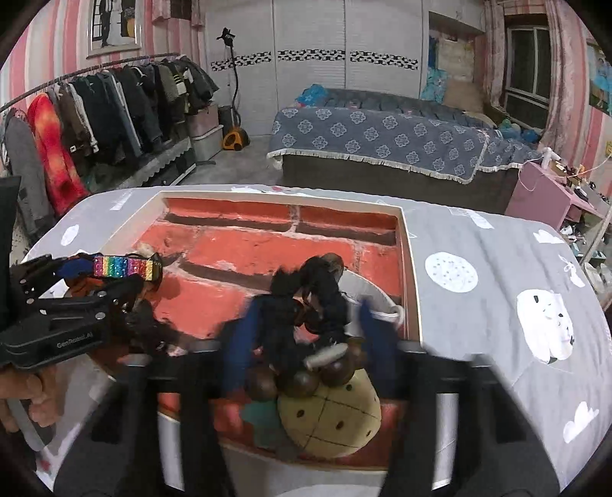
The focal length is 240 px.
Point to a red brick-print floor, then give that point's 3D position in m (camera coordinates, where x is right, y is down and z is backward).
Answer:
(268, 245), at (-0.039, 0.002, -0.249)

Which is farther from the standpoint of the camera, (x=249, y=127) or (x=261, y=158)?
(x=249, y=127)

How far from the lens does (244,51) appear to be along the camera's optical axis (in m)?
2.339

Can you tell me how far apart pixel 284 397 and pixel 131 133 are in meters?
1.814

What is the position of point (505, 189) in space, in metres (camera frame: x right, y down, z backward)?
(1.391, -0.375, -1.176)

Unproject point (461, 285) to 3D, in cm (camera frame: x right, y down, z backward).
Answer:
(15.3, 4.1, -19.3)

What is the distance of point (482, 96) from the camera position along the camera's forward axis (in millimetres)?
2083

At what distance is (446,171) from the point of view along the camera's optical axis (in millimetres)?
1186

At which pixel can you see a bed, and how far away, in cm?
[383,142], 116.2 cm

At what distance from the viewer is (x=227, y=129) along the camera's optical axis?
2.754 meters

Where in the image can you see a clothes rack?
(96, 111)

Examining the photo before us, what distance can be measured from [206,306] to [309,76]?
3263 millimetres

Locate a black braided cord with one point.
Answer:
(318, 291)

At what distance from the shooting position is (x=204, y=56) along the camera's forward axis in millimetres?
2366

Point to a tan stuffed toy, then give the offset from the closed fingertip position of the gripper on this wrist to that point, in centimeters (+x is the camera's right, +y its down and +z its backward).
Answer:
(329, 417), offset (1.0, 4.8, 3.8)

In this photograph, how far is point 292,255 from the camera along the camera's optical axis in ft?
0.771

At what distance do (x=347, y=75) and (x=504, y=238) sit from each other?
312.9cm

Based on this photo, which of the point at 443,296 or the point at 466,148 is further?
the point at 466,148

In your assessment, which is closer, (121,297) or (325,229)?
(121,297)

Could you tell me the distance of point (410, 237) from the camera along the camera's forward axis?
252 mm

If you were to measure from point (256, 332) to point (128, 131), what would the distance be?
1.772m

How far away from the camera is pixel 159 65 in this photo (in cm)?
128.3
